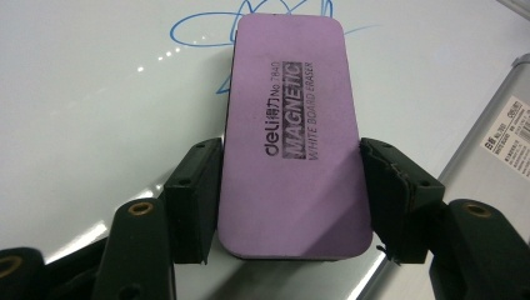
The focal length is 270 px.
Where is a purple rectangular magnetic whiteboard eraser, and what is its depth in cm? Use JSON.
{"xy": [295, 213], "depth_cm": 8.4}
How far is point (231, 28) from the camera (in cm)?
16.6
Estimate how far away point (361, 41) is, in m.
0.18
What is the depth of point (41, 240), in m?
0.10
